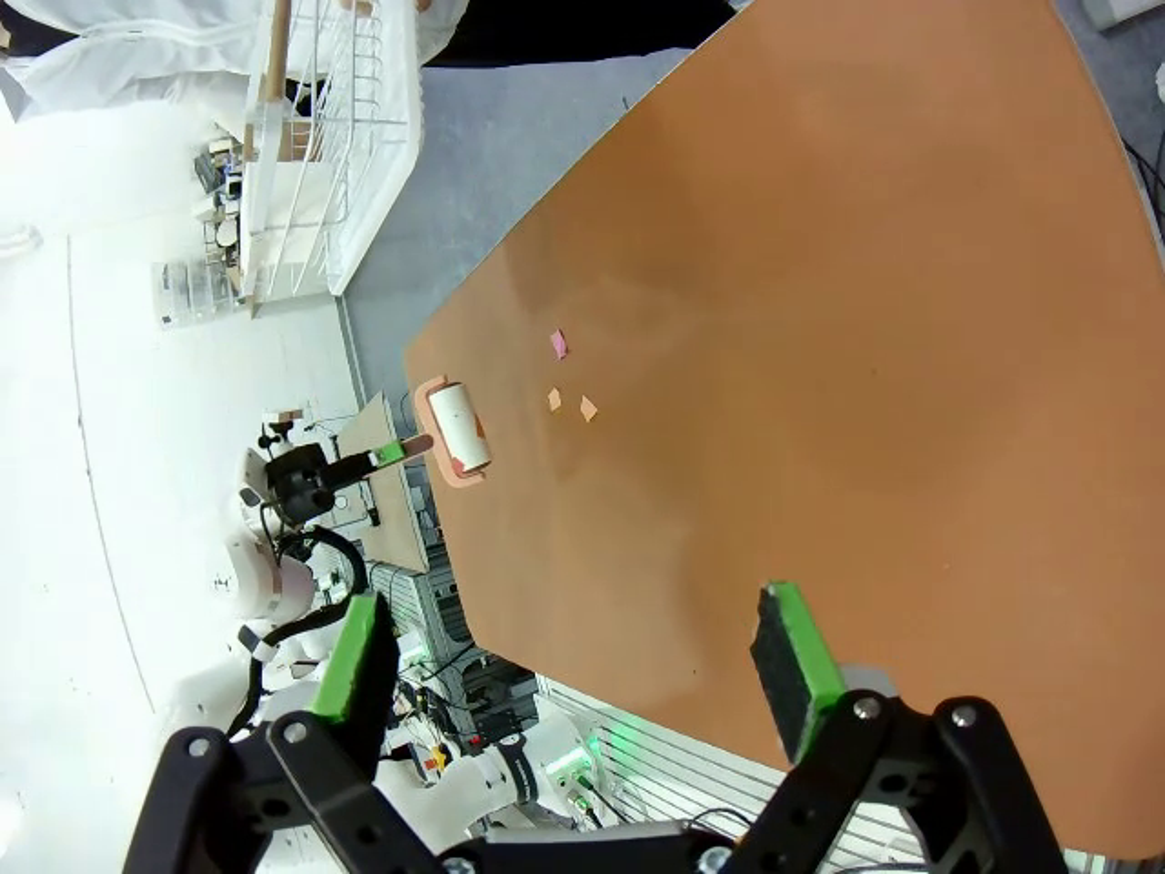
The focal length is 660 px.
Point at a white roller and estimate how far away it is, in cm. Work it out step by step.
Location: (455, 414)
Edges: (445, 388), (475, 469)
Span in the image = sqrt((475 - 445)^2 + (469 - 388)^2) = 86 px
Physical span: about 10.4 cm
Depth = focal length * physical span / span in the image = 660 * 10.4 / 86 = 79.8 cm
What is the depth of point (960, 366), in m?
0.336
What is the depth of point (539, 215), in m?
0.748
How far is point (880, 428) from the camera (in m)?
0.395
